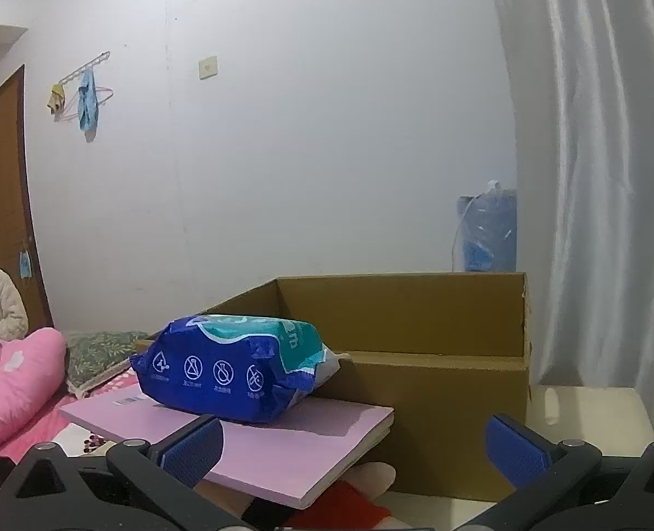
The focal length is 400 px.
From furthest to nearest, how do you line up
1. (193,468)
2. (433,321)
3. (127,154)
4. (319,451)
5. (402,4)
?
(127,154), (402,4), (433,321), (319,451), (193,468)

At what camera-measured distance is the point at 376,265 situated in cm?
134.5

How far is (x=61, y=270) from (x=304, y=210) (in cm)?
147.9

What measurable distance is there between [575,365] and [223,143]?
4.522 ft

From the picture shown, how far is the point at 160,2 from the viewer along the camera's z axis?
1482 mm

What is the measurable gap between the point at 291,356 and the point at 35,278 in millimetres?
2411

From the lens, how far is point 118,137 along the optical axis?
64.93 inches

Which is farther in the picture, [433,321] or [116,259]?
[116,259]

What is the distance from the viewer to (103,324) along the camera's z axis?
6.167 ft

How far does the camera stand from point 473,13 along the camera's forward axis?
3.571 ft

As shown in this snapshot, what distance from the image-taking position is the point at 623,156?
1.317 ft

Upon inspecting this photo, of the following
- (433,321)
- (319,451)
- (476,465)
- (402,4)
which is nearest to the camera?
(319,451)

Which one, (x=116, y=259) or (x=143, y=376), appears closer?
(x=143, y=376)

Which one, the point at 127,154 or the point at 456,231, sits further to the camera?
the point at 127,154

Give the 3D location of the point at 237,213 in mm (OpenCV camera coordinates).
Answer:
(-332, -198, 1505)

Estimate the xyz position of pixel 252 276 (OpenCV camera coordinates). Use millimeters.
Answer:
(-279, 37, 1530)

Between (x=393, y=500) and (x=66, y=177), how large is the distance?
2.164 meters

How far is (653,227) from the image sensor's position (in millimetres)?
373

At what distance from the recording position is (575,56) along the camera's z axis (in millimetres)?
435

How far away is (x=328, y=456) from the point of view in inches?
7.63

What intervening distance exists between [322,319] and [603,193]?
0.411m

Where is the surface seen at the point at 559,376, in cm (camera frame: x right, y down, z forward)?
(31.4, 14.4, 48.0)

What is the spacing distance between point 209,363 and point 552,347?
44.7cm
